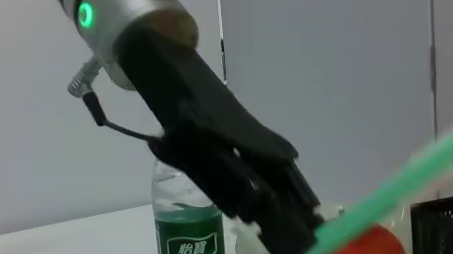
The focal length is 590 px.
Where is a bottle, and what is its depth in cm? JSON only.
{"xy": [189, 221], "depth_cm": 49.5}
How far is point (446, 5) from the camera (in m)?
0.62
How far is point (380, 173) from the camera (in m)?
0.73
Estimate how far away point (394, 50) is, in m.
0.68
